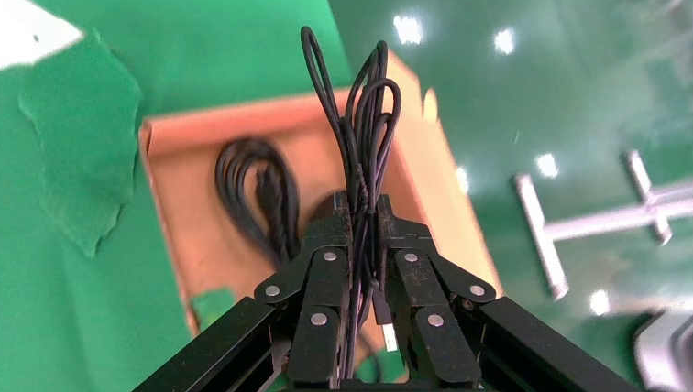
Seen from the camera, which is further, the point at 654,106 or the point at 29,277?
the point at 654,106

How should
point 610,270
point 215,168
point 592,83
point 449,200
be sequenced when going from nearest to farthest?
point 215,168 → point 449,200 → point 610,270 → point 592,83

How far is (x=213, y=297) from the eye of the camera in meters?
0.271

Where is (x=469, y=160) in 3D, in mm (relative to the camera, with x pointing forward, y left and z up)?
(1454, -443, 127)

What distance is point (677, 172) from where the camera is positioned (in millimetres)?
2168

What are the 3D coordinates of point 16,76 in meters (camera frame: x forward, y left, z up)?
(0.254, 0.217, 0.079)

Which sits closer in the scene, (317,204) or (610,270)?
(317,204)

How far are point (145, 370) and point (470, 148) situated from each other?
1385mm

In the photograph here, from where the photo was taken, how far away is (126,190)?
0.879ft

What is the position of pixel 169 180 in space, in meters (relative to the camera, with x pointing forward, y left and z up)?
(0.281, 0.127, 0.011)

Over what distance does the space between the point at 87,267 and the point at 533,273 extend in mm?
1499

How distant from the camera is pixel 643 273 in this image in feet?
5.883

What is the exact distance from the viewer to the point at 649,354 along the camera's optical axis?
152.8cm

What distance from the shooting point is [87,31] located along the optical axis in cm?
28.5

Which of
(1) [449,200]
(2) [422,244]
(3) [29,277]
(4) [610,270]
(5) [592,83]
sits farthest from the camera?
(5) [592,83]

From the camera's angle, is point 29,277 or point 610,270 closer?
point 29,277

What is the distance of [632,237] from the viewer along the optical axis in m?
1.816

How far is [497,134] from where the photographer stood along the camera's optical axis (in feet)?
5.110

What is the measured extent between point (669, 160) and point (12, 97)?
8.919 feet

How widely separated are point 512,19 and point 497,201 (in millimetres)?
884

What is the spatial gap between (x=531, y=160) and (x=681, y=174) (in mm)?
1214

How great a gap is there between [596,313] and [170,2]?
1791 mm

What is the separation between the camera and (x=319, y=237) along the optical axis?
0.124 meters
